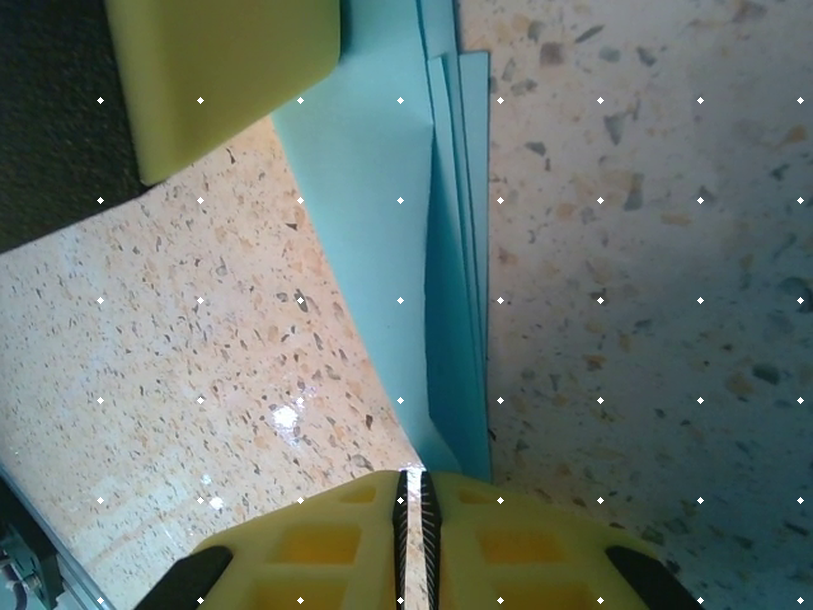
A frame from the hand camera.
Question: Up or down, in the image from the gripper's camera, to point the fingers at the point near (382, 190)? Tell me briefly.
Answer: Camera frame says up.

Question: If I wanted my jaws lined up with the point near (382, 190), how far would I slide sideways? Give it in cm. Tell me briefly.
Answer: It's 0.6 centimeters left.

